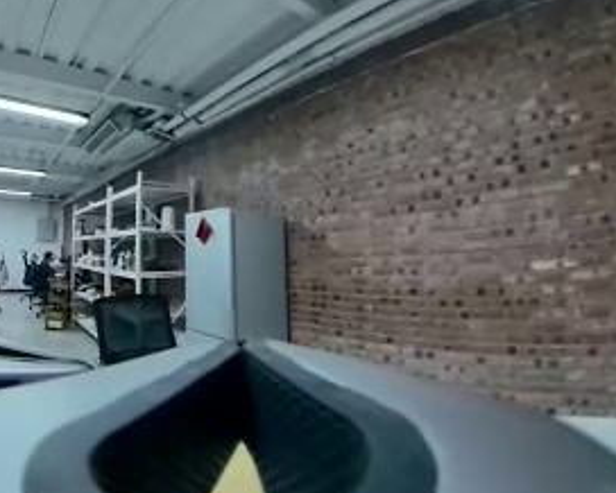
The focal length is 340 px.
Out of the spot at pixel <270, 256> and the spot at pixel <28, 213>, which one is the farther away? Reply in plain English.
It's the spot at pixel <28, 213>.
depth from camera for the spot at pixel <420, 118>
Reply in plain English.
I'd say 1.82m.
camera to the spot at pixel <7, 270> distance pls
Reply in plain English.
Depth: 4.18m.
